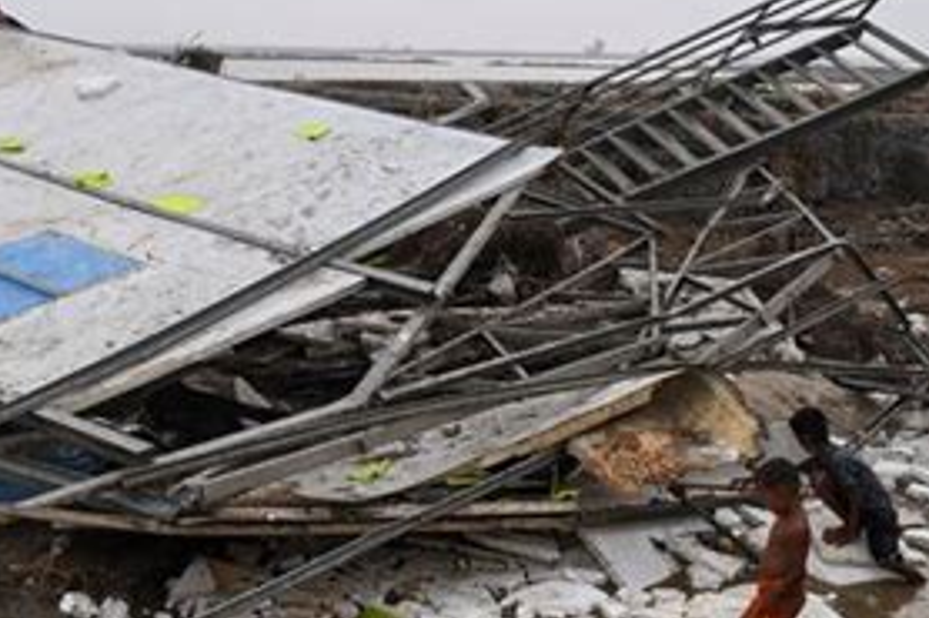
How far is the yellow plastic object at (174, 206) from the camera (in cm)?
726.2
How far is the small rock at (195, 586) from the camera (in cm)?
569.1
